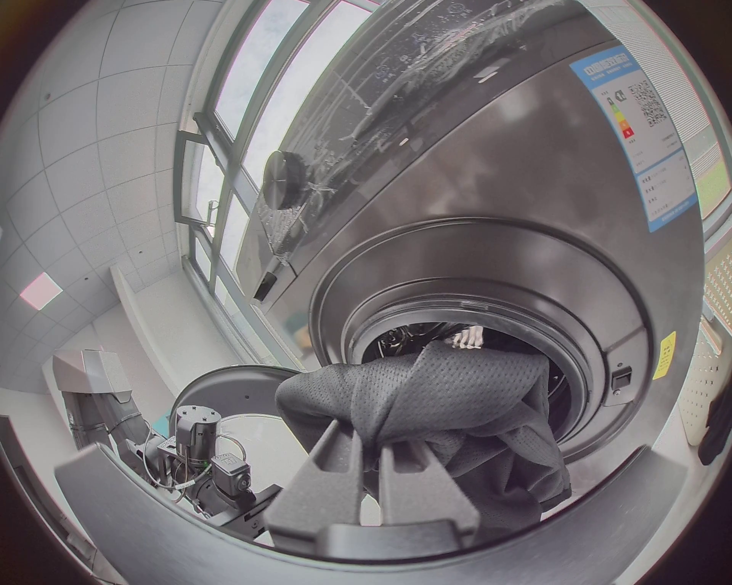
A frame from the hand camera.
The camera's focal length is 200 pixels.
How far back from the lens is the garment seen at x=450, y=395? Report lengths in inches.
2.3 inches.
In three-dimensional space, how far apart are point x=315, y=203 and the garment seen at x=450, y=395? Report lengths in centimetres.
17.2 centimetres.
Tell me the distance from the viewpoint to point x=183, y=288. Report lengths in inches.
106.4 inches.
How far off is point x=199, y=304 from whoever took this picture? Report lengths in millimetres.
2824 millimetres.
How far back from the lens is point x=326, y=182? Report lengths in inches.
5.8 inches.
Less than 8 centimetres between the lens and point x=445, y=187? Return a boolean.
False
